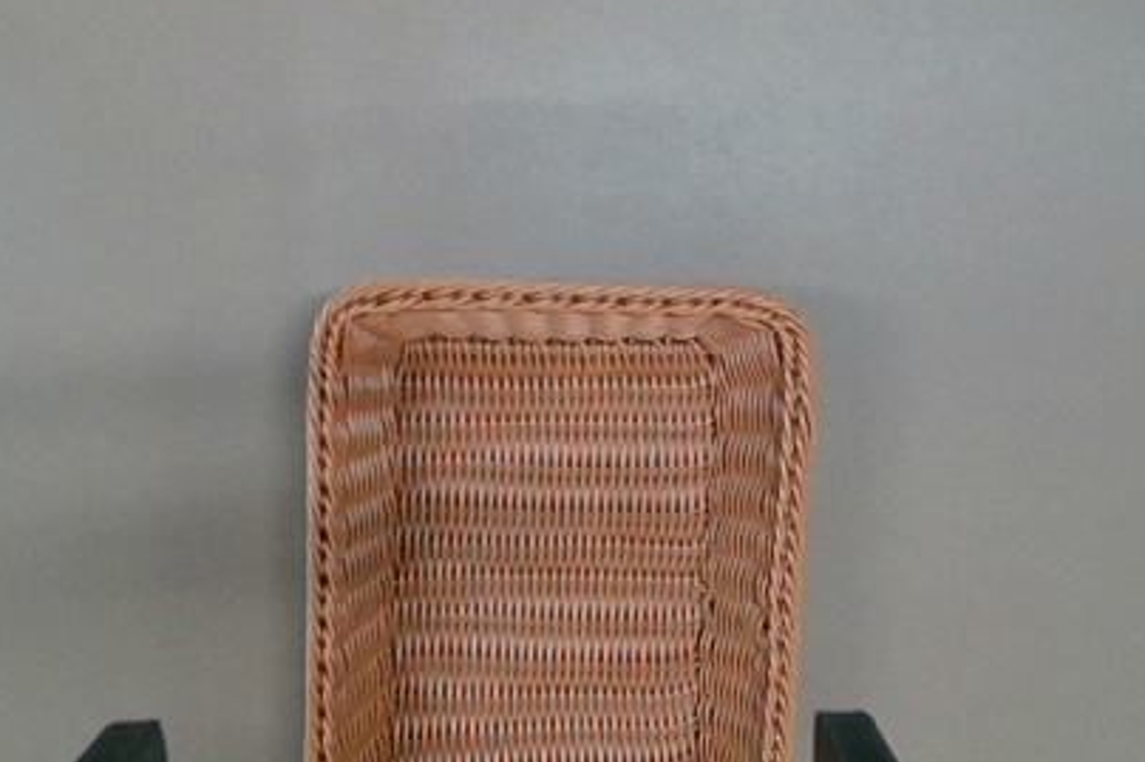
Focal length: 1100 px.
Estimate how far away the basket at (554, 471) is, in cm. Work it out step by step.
Actual size: about 23.8 cm
Edge pixels: (313, 610), (795, 614)
Size in the image = sqrt((795 - 313)^2 + (614 - 610)^2) = 482 px
Distance from the camera = focal length * actual size / size in the image = 1100 * 23.8 / 482 = 54.3 cm
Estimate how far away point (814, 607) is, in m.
0.609
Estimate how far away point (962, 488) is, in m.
0.604
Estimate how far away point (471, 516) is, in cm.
59.2
